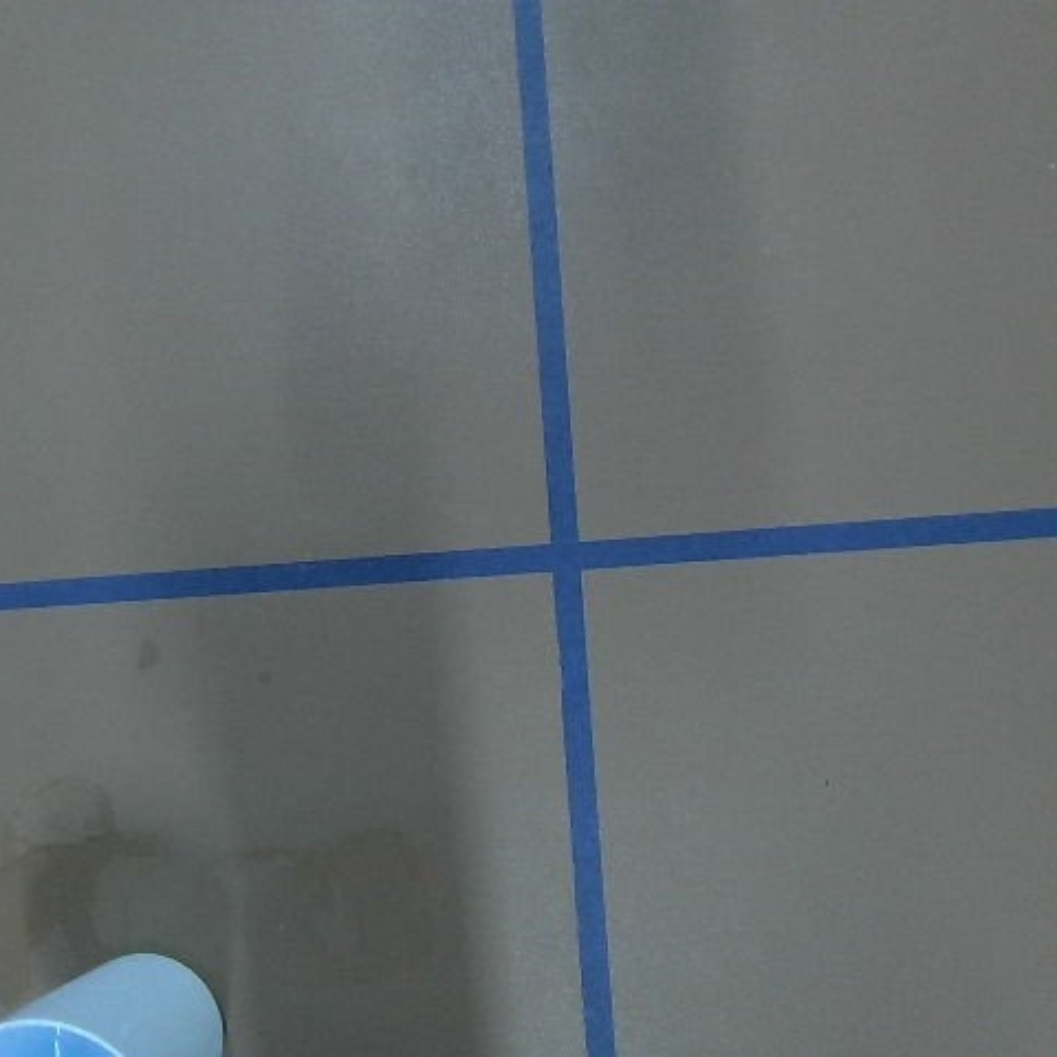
Operator: How long would the wet stain at column 342, row 912 be if I held it up to a ruler? Round it.
Robot: 7 centimeters
Operator: Any idea how wide the wet stain at column 342, row 912 is? Round it.
Robot: 5 centimeters
Operator: the depth at the wet stain at column 342, row 912? Round it.
Robot: 36 centimeters
